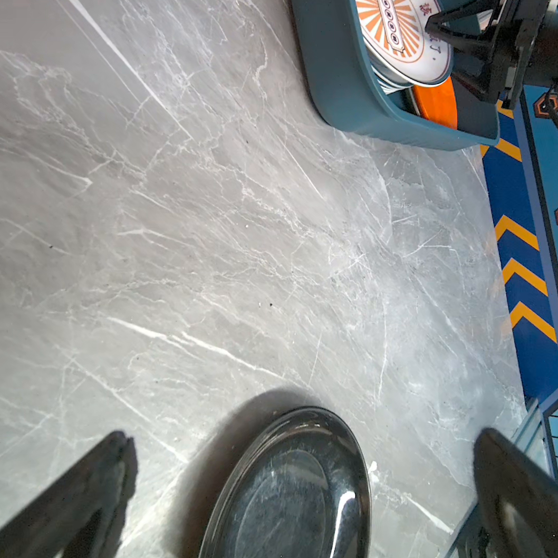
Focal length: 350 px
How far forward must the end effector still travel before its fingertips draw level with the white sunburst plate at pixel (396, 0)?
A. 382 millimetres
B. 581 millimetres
A. 382 millimetres
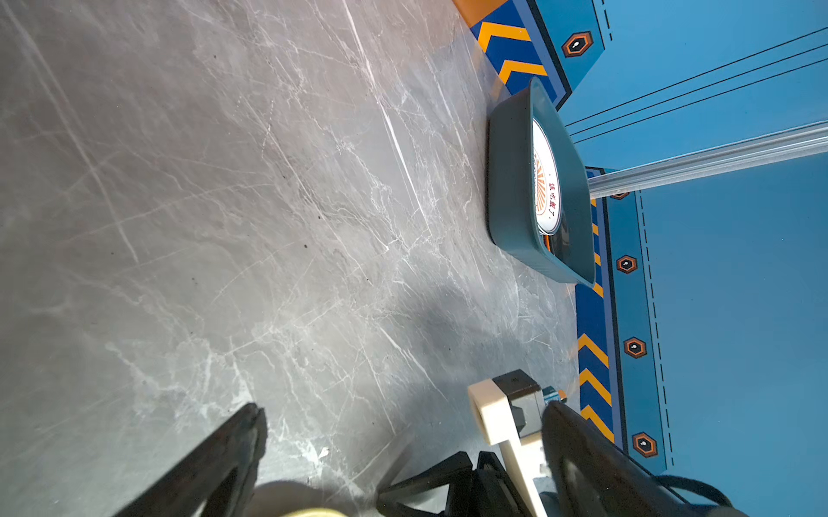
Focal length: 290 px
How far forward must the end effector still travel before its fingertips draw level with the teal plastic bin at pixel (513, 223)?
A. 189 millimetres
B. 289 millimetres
B. 289 millimetres
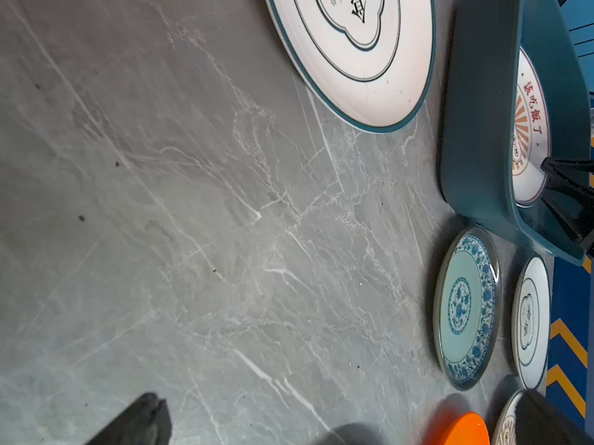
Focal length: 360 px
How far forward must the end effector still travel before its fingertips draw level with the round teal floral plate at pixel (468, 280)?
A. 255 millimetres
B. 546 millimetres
A. 255 millimetres
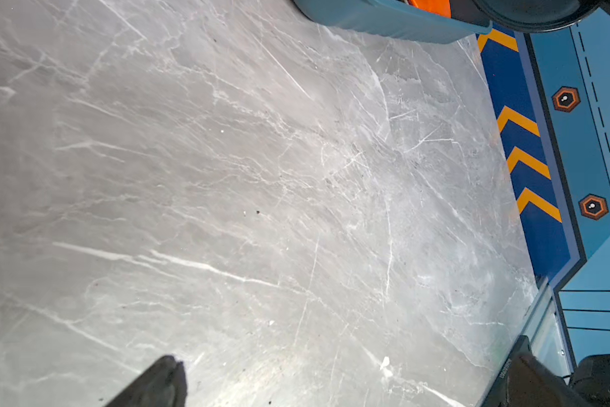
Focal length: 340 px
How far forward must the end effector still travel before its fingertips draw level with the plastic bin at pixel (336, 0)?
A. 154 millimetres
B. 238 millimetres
B. 238 millimetres
